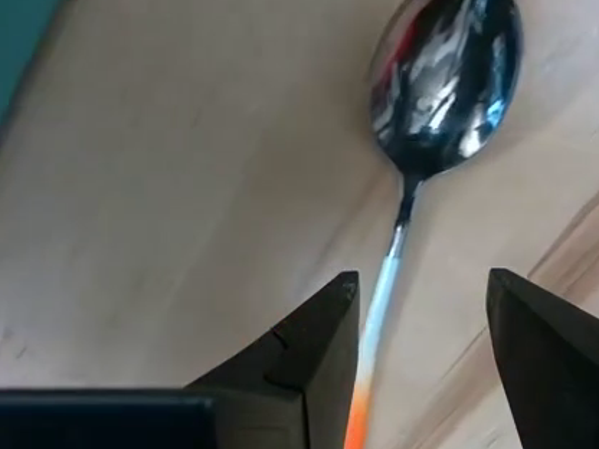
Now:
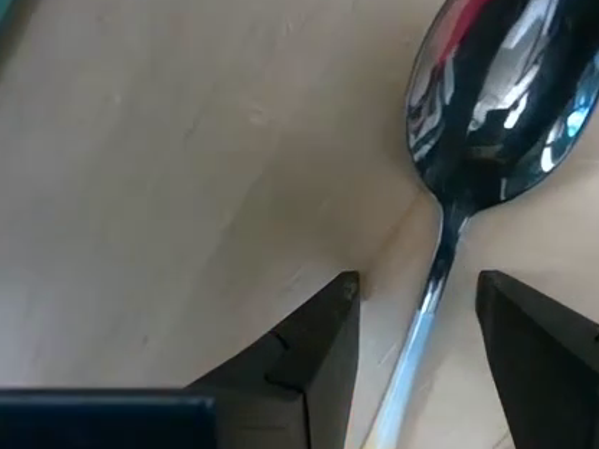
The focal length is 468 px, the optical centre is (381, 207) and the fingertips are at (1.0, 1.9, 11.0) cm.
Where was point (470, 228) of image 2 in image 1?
[423, 190]
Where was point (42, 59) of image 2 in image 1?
[77, 59]
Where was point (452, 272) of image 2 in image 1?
[411, 226]
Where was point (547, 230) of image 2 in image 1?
[485, 191]
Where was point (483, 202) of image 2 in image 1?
[432, 170]
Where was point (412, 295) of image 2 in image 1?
[381, 245]
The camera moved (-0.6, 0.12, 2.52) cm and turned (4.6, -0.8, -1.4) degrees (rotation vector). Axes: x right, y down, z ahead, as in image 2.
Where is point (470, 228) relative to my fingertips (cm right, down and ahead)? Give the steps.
Match in image 1: (423, 190)
Lens distortion: small
Corrected for the turn = (423, 190) rotated by (-4.6, 0.8, 1.4) degrees = (430, 229)
Shift in x = 430 - 470 = -40 px
Pixels from centre = 430 - 381 = 49 px
Depth = (focal length * move right - pixels from centre * move ahead) / shift = (468 * (-0.6) - 49 * 2.52) / (-40) = (-280.8 - 123.48) / (-40) = -404.28 / (-40) = 10.1 cm
Right of the camera = (x - centre x) * depth / focal length = (470 - 381) * 10.1 / 468 = 1.9 cm
Down from the camera = (y - centre y) * depth / focal length = (228 - 207) * 10.1 / 468 = 0.5 cm
From the fingertips = (right, down, depth) - fingertips = (1.9, 0.5, 10.1) - (1.0, 1.9, 11.0) = (0.9, -1.4, -0.9) cm
Between the fingers? maybe
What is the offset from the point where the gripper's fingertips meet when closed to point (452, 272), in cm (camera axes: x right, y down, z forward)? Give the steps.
Match in image 1: (411, 226)
Lens distortion: small
Corrected for the turn = (411, 226) rotated by (-4.6, 0.8, 1.4) degrees = (417, 265)
Shift in x = 417 - 452 = -35 px
Pixels from centre = 417 - 381 = 36 px
Depth = (focal length * move right - pixels from centre * move ahead) / shift = (468 * (-0.6) - 36 * 2.52) / (-35) = (-280.8 - 90.72) / (-35) = -371.52 / (-35) = 10.6 cm
Right of the camera = (x - centre x) * depth / focal length = (452 - 381) * 10.6 / 468 = 1.6 cm
Down from the camera = (y - centre y) * depth / focal length = (272 - 207) * 10.6 / 468 = 1.5 cm
From the fingertips = (right, down, depth) - fingertips = (1.6, 1.5, 10.6) - (1.0, 1.9, 11.0) = (0.6, -0.4, -0.4) cm
Between the fingers? yes
